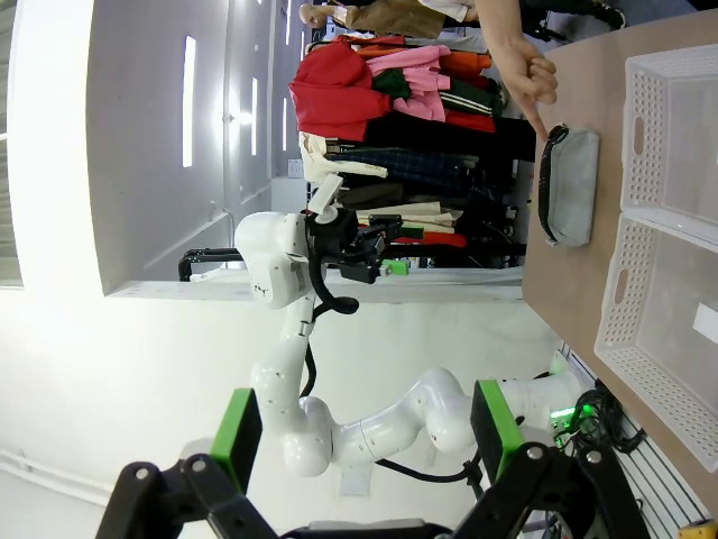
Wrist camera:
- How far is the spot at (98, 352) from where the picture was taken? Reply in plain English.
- The distance between the camera and the spot at (98, 352) comes out to 1.84 m.
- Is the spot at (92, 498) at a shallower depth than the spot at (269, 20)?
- Yes.
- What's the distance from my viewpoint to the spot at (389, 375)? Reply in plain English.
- The distance from the camera to the spot at (389, 375) is 1.92 m.
